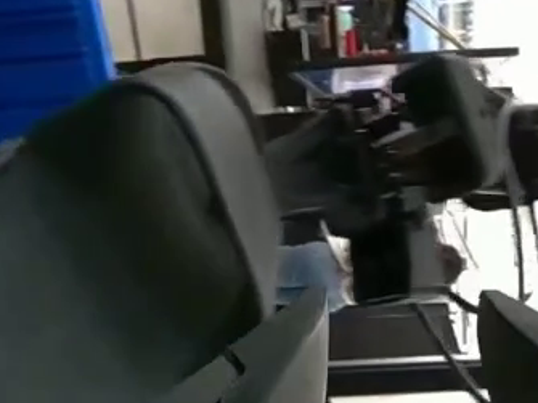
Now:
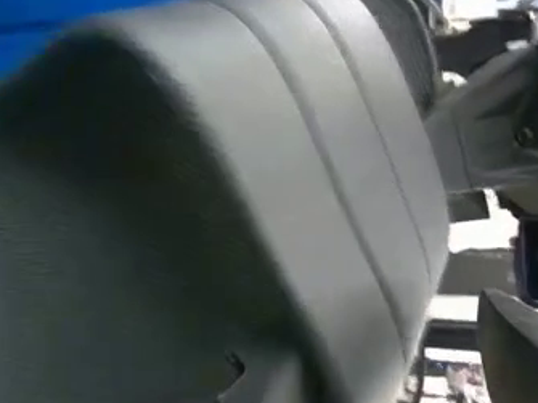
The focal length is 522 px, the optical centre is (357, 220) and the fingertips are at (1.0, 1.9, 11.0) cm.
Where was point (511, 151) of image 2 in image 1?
[322, 185]
